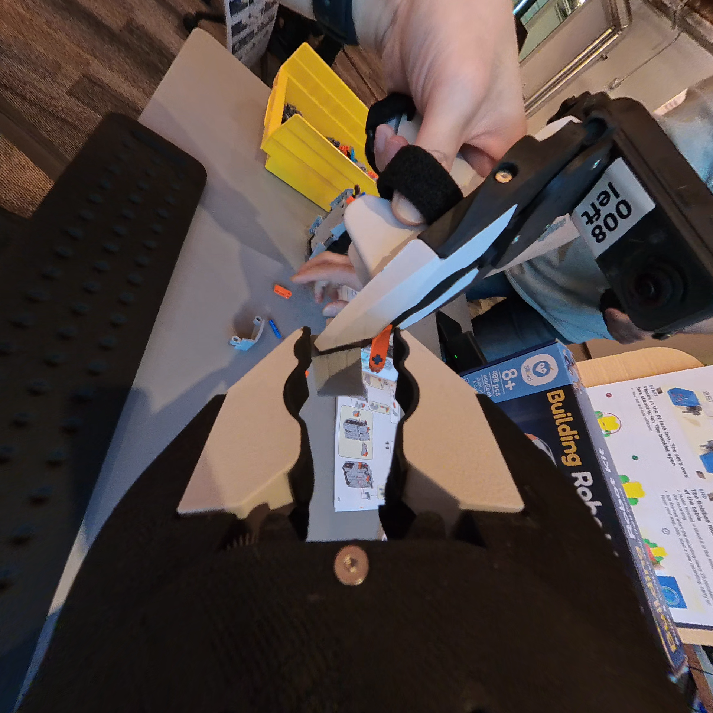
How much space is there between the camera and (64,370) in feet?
0.69

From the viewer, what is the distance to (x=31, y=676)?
0.566 ft

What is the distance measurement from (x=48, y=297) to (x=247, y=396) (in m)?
0.24

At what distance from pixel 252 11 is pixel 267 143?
1193 millimetres

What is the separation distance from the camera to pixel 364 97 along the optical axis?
2.84 metres

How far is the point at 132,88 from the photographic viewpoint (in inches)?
46.28

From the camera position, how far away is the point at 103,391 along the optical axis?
0.732ft

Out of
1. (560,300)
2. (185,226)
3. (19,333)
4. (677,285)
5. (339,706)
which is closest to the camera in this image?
(339,706)

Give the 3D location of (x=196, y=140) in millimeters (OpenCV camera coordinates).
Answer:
(-210, -283, 391)

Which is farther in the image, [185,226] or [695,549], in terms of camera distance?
[695,549]

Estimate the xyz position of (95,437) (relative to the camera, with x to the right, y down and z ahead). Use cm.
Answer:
(-18.5, 5.8, 21.2)

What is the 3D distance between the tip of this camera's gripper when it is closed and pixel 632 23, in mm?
8129

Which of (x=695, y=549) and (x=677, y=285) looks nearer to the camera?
(x=677, y=285)

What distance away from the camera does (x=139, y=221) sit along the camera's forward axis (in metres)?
0.28

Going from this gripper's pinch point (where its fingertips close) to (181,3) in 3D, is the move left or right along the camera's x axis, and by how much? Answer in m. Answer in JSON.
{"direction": "left", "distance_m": 0.898}

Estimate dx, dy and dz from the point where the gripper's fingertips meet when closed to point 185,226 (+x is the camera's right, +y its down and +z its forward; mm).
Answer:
(-181, -125, 165)

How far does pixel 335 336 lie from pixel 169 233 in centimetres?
27.1

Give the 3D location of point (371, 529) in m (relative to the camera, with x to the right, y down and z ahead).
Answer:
(0.018, 0.210, 0.364)

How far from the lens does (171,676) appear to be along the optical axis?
1.55 inches

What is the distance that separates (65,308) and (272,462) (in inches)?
10.13

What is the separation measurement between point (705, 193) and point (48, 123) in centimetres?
151.7

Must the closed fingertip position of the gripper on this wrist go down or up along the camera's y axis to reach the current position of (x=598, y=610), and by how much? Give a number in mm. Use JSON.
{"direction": "down", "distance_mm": 54}

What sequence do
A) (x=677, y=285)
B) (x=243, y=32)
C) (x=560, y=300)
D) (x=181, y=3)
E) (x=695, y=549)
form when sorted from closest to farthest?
(x=677, y=285)
(x=695, y=549)
(x=560, y=300)
(x=243, y=32)
(x=181, y=3)

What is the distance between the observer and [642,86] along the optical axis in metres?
4.45

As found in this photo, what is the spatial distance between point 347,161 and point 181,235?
0.881ft

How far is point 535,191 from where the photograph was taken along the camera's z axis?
124 mm

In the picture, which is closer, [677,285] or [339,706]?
[339,706]
